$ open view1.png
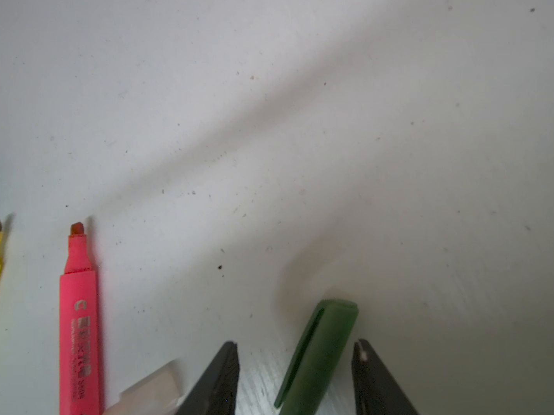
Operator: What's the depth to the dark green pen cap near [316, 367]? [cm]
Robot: 10.3 cm
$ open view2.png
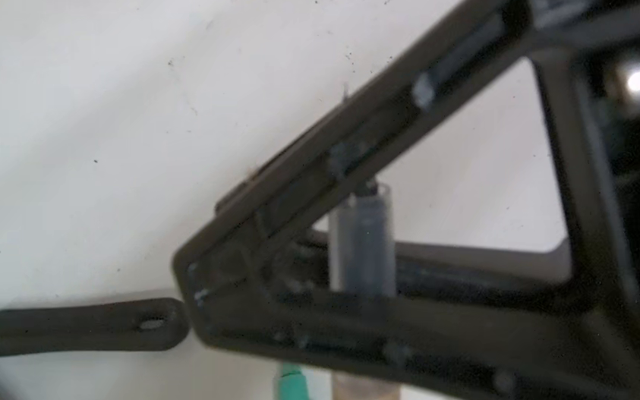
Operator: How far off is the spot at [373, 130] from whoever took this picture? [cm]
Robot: 6.4 cm
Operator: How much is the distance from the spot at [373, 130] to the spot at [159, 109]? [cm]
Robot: 34.2 cm
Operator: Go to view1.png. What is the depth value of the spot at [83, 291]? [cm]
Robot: 14.1 cm
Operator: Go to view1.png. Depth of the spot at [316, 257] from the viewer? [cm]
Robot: 11.7 cm
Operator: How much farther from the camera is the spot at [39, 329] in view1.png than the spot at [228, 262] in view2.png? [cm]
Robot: 8.2 cm
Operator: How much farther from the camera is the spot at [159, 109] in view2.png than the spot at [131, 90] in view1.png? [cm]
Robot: 22.0 cm
